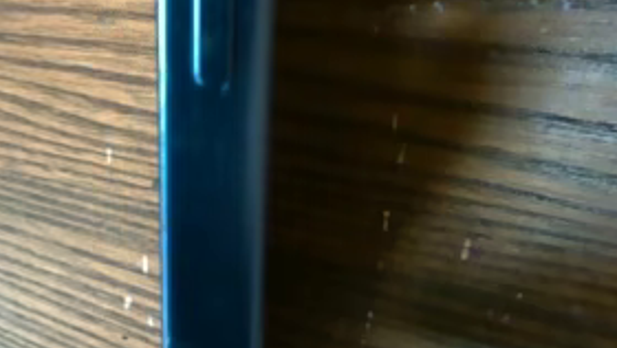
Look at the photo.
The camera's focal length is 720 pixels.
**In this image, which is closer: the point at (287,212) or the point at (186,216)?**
the point at (186,216)

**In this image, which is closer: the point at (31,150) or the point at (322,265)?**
the point at (322,265)

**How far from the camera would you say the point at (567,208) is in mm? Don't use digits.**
one hundred one millimetres

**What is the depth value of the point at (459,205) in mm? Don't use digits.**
one hundred eight millimetres

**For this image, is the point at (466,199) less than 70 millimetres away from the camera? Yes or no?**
no

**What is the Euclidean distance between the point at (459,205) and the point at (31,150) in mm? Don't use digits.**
ninety-four millimetres

